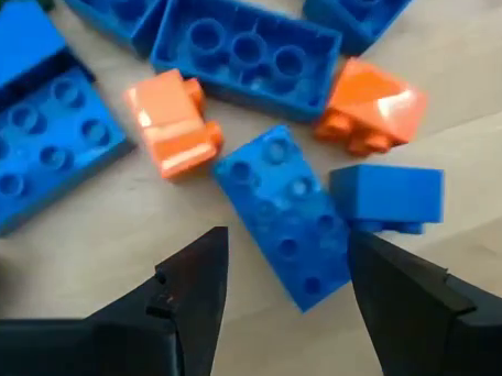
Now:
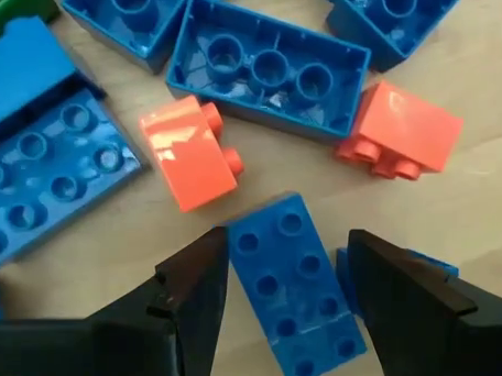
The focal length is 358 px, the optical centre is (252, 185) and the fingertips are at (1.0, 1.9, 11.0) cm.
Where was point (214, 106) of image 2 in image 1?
[196, 81]
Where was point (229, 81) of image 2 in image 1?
[210, 62]
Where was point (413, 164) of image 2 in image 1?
[384, 135]
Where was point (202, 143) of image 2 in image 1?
[184, 114]
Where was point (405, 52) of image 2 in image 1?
[374, 35]
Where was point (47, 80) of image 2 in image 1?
[39, 54]
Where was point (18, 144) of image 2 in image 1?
[10, 116]
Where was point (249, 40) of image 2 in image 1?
[228, 24]
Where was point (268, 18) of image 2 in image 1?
[245, 5]
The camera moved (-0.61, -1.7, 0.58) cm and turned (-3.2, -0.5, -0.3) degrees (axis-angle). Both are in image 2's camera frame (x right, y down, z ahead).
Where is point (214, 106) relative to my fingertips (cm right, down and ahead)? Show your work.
Match in image 1: (196, 81)
Lens distortion: small
Corrected for the turn = (196, 81) rotated by (3.2, 0.5, 0.3) degrees = (199, 59)
Shift in y = 59 - 106 = -47 px
Pixels from centre = 59 - 185 = -126 px
Depth = (focal length × move down - pixels from centre × move ahead) / shift = (358 × (-1.7) - (-126) × 0.58) / (-47) = (-608.6 - (-73.08)) / (-47) = -535.52 / (-47) = 11.4 cm
Right of the camera = (x - centre x) × depth / focal length = (214 - 252) × 11.4 / 358 = -1.2 cm
Down from the camera = (y - centre y) × depth / focal length = (106 - 185) × 11.4 / 358 = -2.5 cm
From the fingertips = (right, down, depth) - fingertips = (-1.2, -2.5, 11.4) - (1.0, 1.9, 11.0) = (-2.2, -4.4, 0.4) cm
Would closing now pinch that exact spot? no
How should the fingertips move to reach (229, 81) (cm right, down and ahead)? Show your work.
Match in image 1: (210, 62)
Lens distortion: small
Corrected for the turn = (210, 62) rotated by (3.2, 0.5, 0.3) degrees = (213, 39)
Shift in y = 39 - 81 = -42 px
Pixels from centre = 39 - 185 = -146 px
Depth = (focal length × move down - pixels from centre × move ahead) / shift = (358 × (-1.7) - (-146) × 0.58) / (-42) = (-608.6 - (-84.68)) / (-42) = -523.92 / (-42) = 12.5 cm
Right of the camera = (x - centre x) × depth / focal length = (229 - 252) × 12.5 / 358 = -0.8 cm
Down from the camera = (y - centre y) × depth / focal length = (81 - 185) × 12.5 / 358 = -3.6 cm
From the fingertips = (right, down, depth) - fingertips = (-0.8, -3.6, 12.5) - (1.0, 1.9, 11.0) = (-1.8, -5.5, 1.5) cm
Would closing now pinch that exact spot? no
